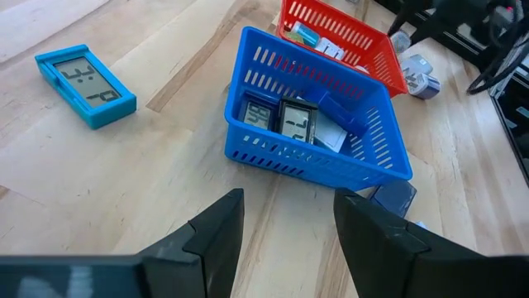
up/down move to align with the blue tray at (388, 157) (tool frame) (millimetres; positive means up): -28
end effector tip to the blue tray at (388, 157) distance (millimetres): 155
